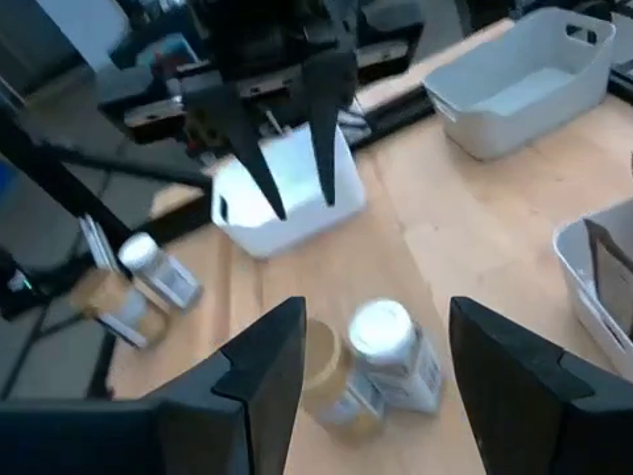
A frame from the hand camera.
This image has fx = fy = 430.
Input: Let me know the depth of the surface at (147,310). Tell me briefly.
Output: It's 54.0 cm away.
Input: Which is closer to the camera if you compare the surface at (590,347) and the surface at (520,23)? Tell me briefly.
Output: The surface at (590,347) is nearer.
Input: Find the distance between the surface at (398,292) and the camera. Tell me briefly.
Output: Its depth is about 44.4 cm.
Input: Find the difference in distance from the camera, the surface at (332,232) versus the surface at (391,341). Tell me briefly.
Output: Estimated 27.2 cm.
